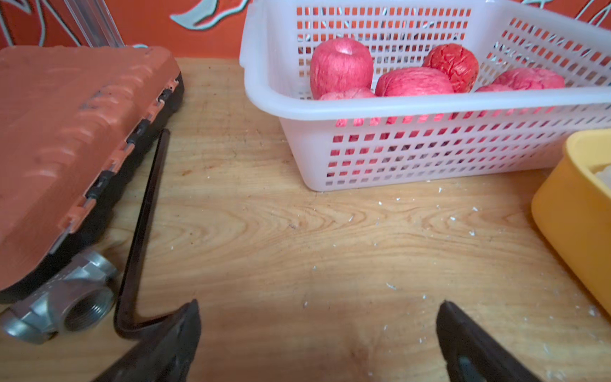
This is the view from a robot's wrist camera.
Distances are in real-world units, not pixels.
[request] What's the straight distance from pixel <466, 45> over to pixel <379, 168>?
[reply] Approximately 281 mm.
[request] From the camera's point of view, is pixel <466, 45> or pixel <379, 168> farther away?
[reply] Pixel <466, 45>.
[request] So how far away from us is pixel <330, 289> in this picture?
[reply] Approximately 167 mm.
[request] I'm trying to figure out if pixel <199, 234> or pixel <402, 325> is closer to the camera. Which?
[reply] Pixel <402, 325>.
